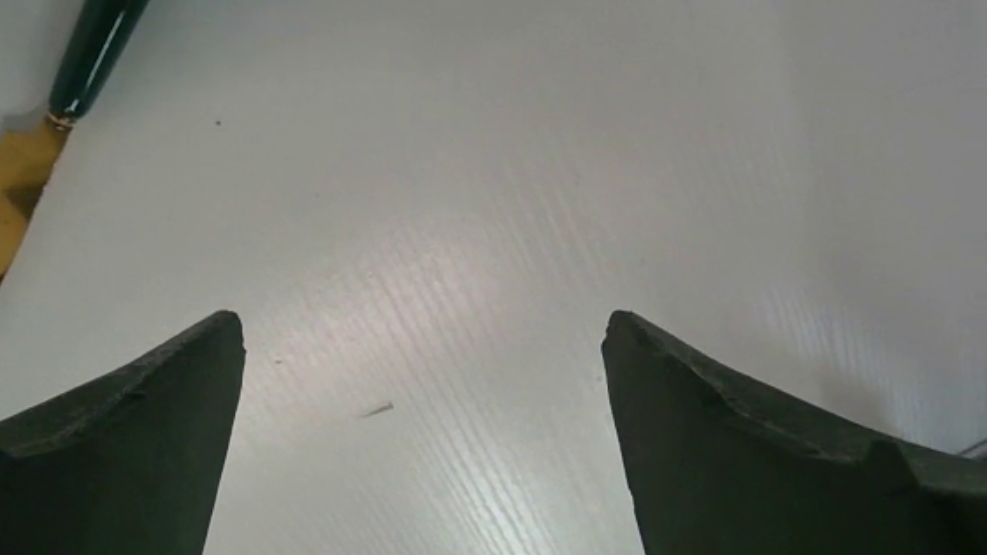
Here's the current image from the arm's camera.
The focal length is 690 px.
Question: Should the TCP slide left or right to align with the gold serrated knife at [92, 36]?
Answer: That's left.

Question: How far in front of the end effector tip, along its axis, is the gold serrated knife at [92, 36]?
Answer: The gold serrated knife at [92, 36]: 2.8 in.

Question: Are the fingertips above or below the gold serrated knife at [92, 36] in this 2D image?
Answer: The fingertips appear below the gold serrated knife at [92, 36] in the 2D image.

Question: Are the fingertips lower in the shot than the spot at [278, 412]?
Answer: No.

